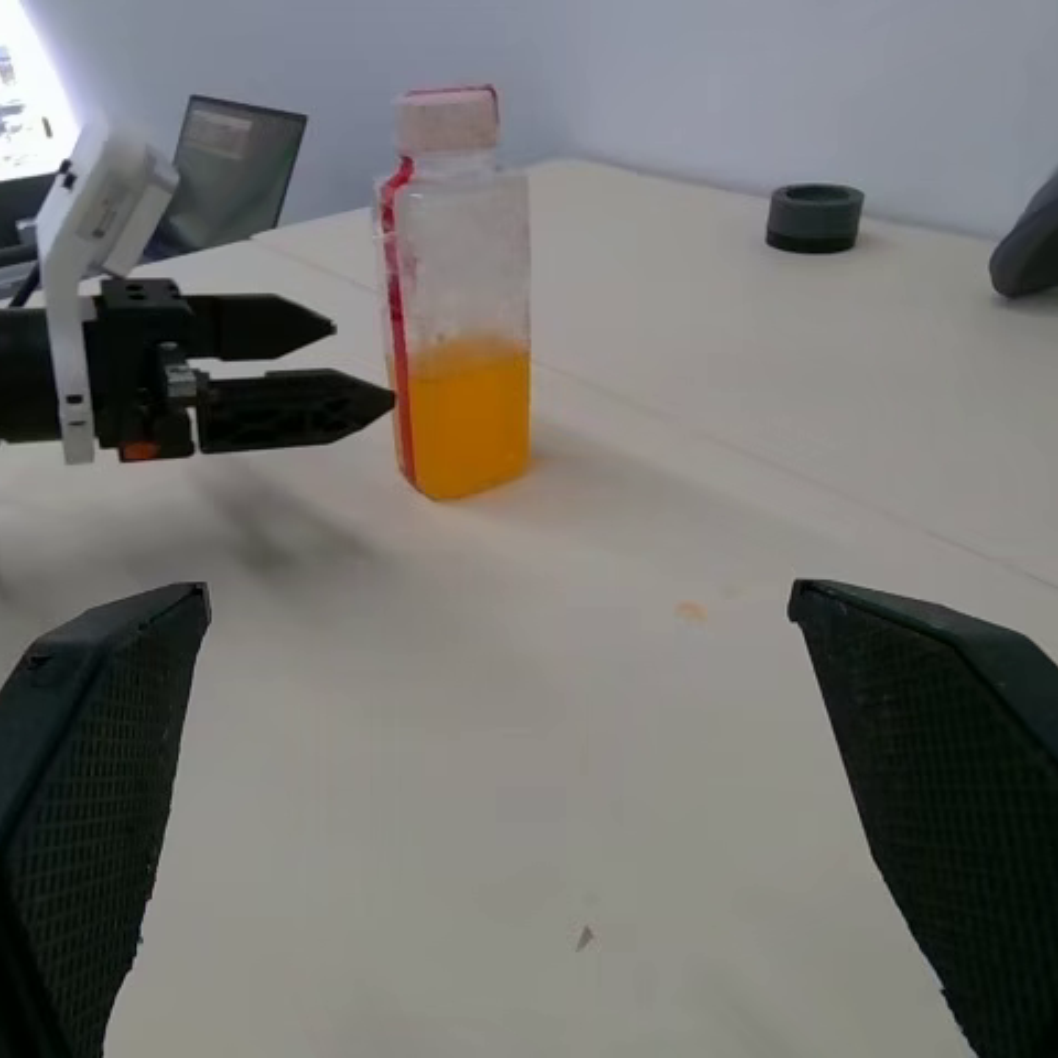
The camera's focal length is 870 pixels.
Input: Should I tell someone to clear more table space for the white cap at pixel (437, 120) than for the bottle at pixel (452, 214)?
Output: No.
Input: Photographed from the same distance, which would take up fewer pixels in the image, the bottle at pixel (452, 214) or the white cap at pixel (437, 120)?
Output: The white cap.
